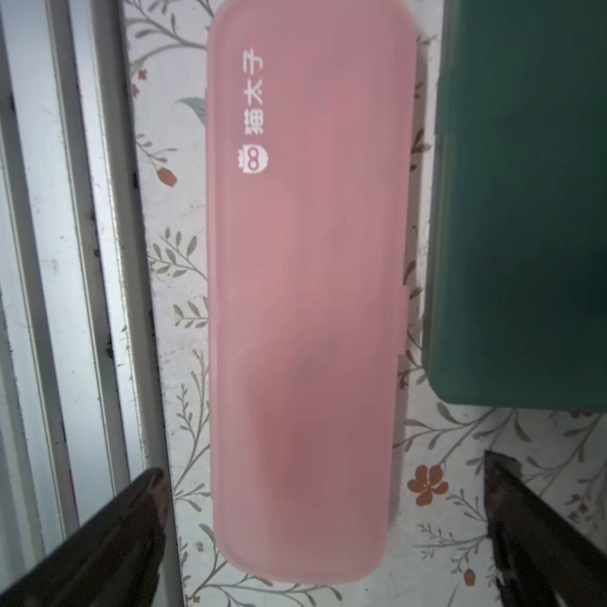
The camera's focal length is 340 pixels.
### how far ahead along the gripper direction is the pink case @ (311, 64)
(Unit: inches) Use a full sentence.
Counting only the direction the gripper points, the pink case @ (311, 64) is ahead of the jaw tips by 3.0 in.

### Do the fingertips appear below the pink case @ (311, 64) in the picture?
Yes.

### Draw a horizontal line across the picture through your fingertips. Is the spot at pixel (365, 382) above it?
Yes.

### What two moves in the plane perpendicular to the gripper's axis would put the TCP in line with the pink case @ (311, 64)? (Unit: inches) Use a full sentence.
The sideways and vertical offset from the gripper's axis to the pink case @ (311, 64) is 0.2 in to the left and 4.0 in up.

